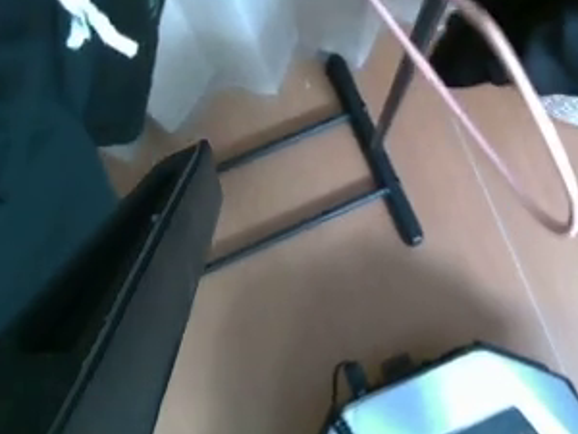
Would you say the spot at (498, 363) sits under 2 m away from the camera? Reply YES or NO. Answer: YES
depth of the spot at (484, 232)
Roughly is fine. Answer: Depth: 1.2 m.
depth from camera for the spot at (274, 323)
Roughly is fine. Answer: Depth: 1.2 m.
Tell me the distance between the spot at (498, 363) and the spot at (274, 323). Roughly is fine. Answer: About 0.4 m, straight-line.
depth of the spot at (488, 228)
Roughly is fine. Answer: I'd estimate 1.2 m.
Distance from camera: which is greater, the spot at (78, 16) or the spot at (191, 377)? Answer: The farther one is the spot at (191, 377).
